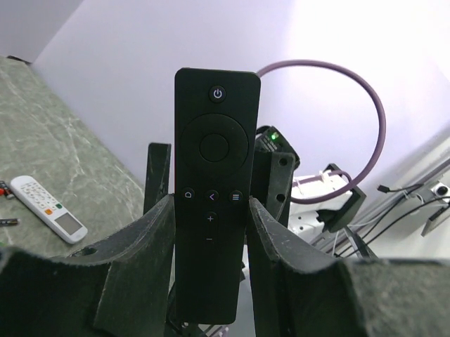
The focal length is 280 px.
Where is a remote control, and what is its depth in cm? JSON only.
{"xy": [216, 101], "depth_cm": 12.7}
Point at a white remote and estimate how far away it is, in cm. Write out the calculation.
Position in the image: (29, 191)
Edges: (14, 178), (81, 239)
Apparent size = √((81 − 14)² + (239 − 178)²) = 91 px
Actual size ≈ 14.5 cm
Distance = focal length × actual size / apparent size = 280 × 14.5 / 91 = 44.6 cm
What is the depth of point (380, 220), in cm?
80.0
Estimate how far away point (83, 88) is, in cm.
81.9
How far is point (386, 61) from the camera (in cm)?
73.4
